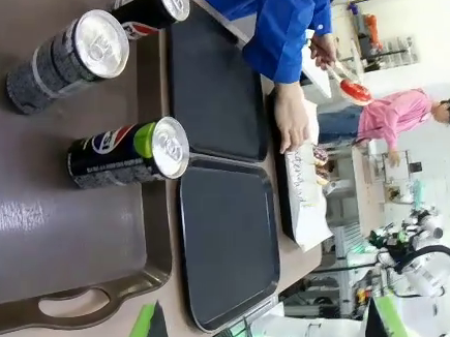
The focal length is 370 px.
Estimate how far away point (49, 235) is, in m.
0.308
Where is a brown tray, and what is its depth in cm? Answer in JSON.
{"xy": [21, 238], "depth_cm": 27.8}
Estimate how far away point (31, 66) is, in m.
0.239
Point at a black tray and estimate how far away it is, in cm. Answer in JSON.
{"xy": [230, 240], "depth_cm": 63.8}
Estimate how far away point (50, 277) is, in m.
0.302
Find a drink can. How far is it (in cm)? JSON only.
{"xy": [159, 4], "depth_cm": 30.6}
